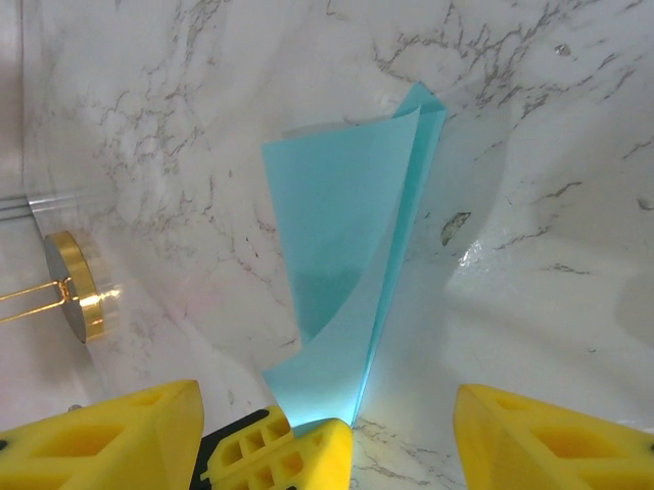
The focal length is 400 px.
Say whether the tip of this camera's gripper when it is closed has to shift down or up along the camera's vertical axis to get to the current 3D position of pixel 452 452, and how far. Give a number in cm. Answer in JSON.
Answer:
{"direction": "down", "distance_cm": 4.2}

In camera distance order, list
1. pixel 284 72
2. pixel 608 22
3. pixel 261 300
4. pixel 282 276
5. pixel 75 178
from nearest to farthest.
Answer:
pixel 608 22 → pixel 284 72 → pixel 282 276 → pixel 261 300 → pixel 75 178

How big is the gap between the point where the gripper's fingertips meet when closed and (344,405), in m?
0.096

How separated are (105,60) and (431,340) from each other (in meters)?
0.297

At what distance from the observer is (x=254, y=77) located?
177 millimetres

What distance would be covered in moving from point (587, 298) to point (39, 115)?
0.570 metres

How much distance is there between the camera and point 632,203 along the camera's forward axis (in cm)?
9.3

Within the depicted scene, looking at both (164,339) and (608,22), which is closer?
(608,22)

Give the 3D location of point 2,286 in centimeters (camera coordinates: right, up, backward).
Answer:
(-55.3, -6.5, -67.9)

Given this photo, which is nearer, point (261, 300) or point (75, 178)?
point (261, 300)

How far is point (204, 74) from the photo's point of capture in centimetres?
20.3

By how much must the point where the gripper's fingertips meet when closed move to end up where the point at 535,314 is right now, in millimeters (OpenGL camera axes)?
(60, 17, -23)

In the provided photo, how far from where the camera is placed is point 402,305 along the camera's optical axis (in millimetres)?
152

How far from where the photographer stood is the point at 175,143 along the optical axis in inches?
9.70

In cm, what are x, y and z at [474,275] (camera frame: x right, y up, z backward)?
(4.7, -0.8, -12.7)

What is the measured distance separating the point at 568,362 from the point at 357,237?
7.8 cm

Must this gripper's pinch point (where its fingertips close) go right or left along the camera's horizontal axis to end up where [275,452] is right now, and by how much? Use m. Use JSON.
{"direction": "left", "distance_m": 0.023}

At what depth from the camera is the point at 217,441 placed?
0.621 feet

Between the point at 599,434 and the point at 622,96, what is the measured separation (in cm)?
7.2

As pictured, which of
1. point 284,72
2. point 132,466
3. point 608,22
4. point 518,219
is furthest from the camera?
point 284,72

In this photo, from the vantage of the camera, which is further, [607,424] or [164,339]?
[164,339]

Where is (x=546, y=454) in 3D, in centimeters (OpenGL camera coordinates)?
(3.4, -3.2, -6.1)

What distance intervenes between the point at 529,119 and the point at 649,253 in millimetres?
43

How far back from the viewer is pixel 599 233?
0.327 ft

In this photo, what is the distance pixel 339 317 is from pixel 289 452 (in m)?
0.066

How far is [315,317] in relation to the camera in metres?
0.187

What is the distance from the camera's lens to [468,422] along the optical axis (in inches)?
3.35
